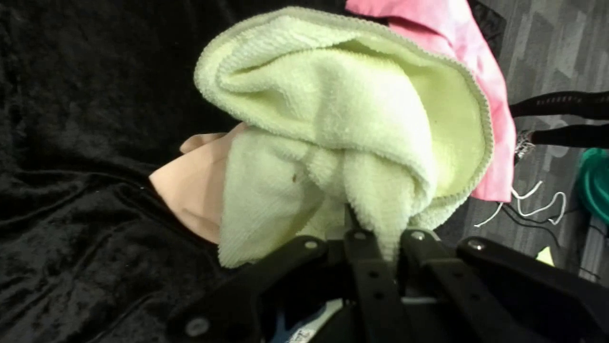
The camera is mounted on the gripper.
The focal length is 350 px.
### Is the surface at <549, 208> located more distant from the camera compared to the surface at <329, 247>?
(a) No (b) Yes
b

### I'd like the distance from the camera to the surface at <317, 77>.
(a) 3.7 cm (b) 14.2 cm (c) 7.3 cm
b

### The surface at <146, 206> vs the green cloth at <333, 105>: how much deeper into the scene is the first?
(a) 11.4 cm (b) 19.4 cm (c) 32.9 cm (d) 55.9 cm
b

### Give me the depth of the surface at <119, 212>.
(a) 32.6 cm (b) 17.2 cm
a

### which one closer to camera, the surface at <358, 286> or the surface at <99, 267>?
(a) the surface at <358, 286> (b) the surface at <99, 267>
a

